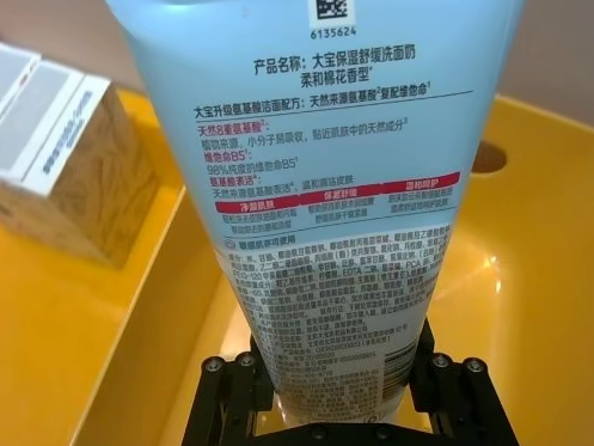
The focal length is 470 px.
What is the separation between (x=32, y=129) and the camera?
198mm

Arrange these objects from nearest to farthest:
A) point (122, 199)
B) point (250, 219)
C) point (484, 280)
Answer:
point (250, 219)
point (122, 199)
point (484, 280)

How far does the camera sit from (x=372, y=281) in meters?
0.115

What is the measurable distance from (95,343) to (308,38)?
24.1 centimetres

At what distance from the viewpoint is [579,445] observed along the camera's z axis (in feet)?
0.689

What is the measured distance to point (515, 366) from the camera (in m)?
0.273

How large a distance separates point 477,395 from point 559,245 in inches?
6.34

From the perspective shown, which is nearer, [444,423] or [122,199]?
[444,423]

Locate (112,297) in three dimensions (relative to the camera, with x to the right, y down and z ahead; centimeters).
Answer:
(-10.7, 4.3, 27.5)

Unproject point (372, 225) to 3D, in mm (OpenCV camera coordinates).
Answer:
(17, 1, 104)

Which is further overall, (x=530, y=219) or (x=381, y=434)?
(x=530, y=219)

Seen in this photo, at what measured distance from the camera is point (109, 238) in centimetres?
25.1

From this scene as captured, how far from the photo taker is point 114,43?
0.989 feet

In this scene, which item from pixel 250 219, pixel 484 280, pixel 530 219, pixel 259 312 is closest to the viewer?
pixel 250 219

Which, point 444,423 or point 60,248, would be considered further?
point 60,248

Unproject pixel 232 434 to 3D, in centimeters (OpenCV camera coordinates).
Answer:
(-1.8, 5.8, 12.8)

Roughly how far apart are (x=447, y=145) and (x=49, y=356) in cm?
25.2

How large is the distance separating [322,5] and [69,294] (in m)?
0.251

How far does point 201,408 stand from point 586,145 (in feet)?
0.690

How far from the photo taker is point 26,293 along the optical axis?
0.889 ft

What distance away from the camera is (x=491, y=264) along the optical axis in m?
0.308

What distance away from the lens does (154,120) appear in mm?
247
